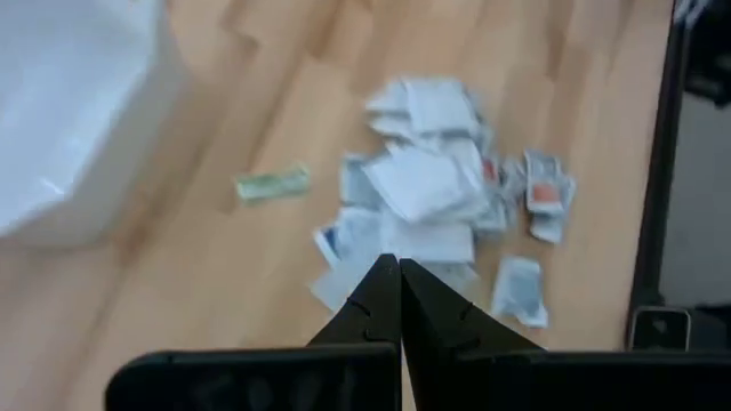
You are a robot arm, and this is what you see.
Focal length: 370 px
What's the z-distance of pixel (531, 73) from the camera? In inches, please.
around 13.3 in

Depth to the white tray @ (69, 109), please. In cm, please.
around 29.9 cm

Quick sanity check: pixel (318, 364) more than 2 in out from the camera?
nope

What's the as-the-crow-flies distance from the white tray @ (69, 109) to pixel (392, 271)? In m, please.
around 0.337 m

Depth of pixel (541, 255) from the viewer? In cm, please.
around 29.6 cm

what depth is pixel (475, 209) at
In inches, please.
around 9.8 in

